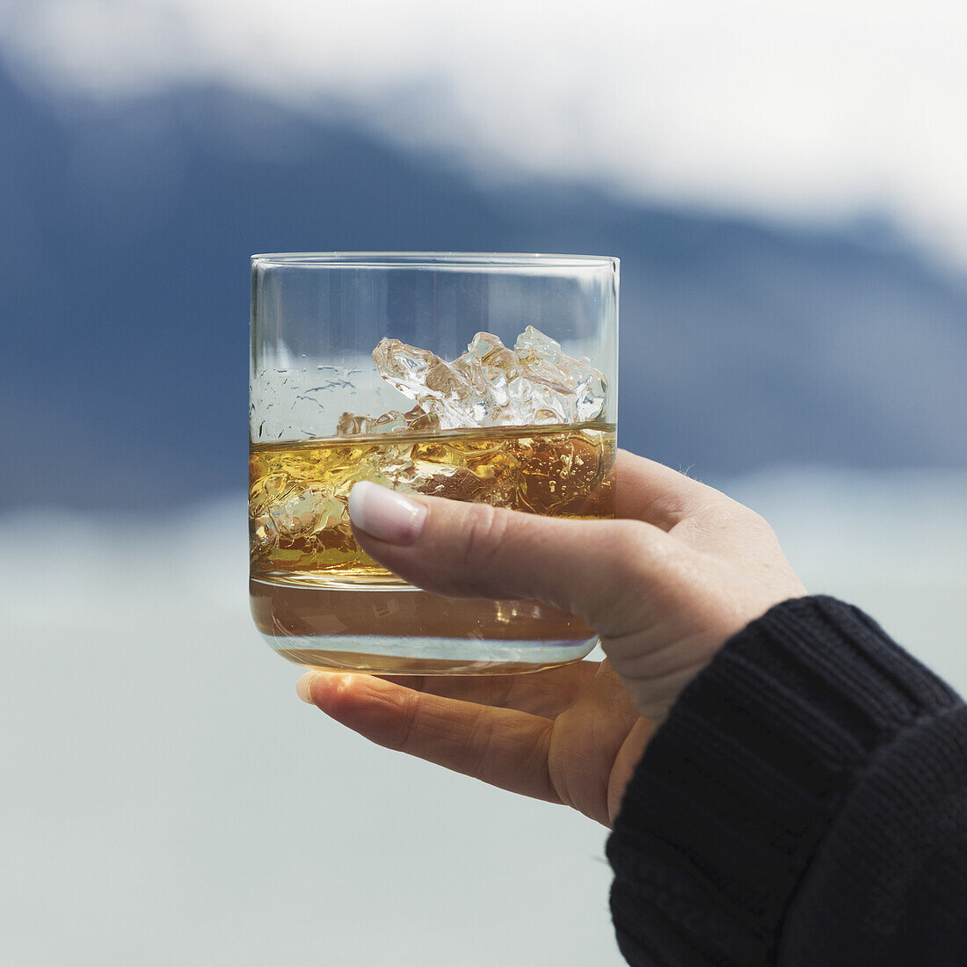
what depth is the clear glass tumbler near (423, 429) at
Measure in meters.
Approximately 0.312 m.
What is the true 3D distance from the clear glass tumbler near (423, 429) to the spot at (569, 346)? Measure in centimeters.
That's roughly 4.0 cm.
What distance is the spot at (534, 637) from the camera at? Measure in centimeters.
The spot at (534, 637) sits about 32.0 cm away.
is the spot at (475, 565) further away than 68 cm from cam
No
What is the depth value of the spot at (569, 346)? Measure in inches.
Roughly 12.8 in.
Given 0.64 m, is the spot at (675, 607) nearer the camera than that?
Yes
